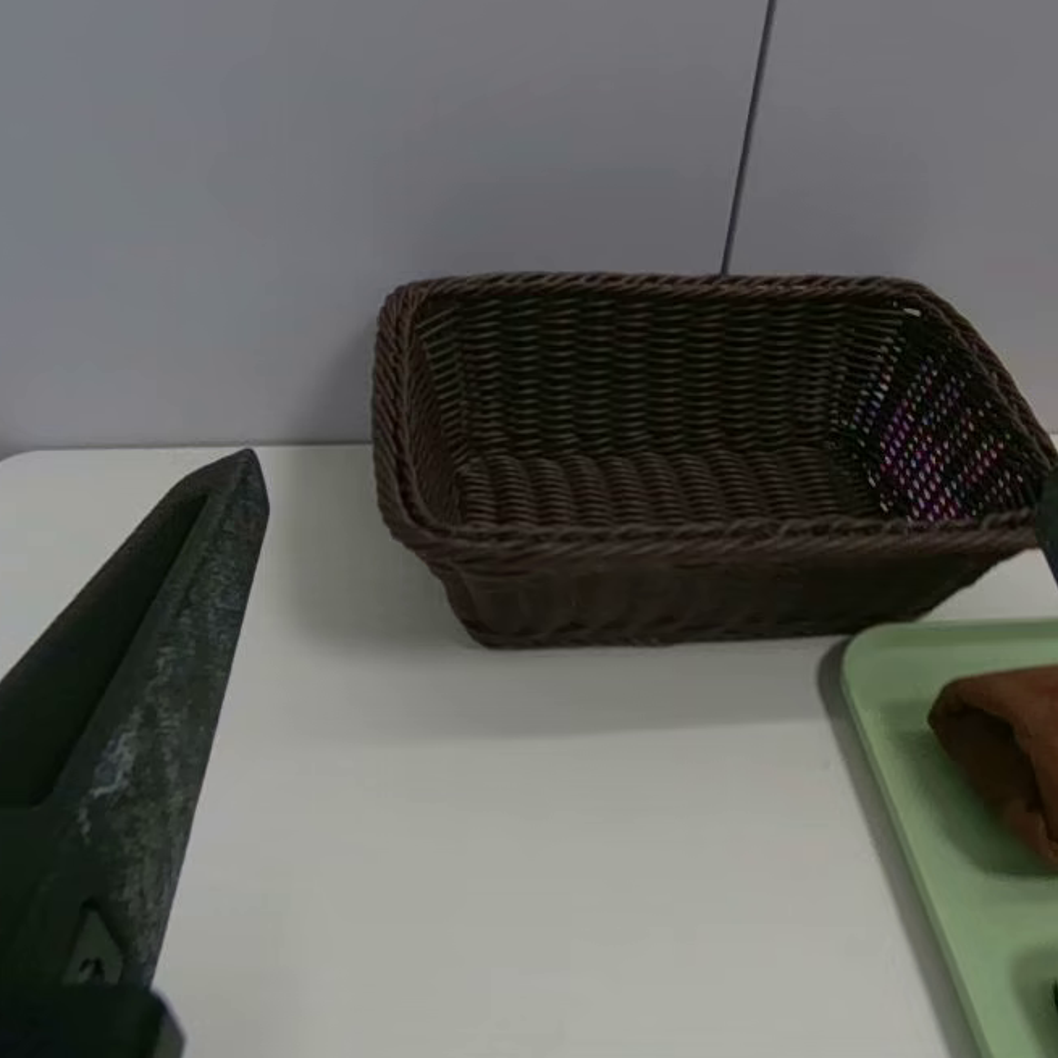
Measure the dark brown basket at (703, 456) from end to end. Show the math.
Physical span: about 29.0 cm
Edge pixels: (375, 460), (1057, 460)
Apparent span = 1057 - 375 = 682 px
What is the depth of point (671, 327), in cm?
54.4
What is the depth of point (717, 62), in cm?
47.3
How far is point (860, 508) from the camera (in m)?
0.56
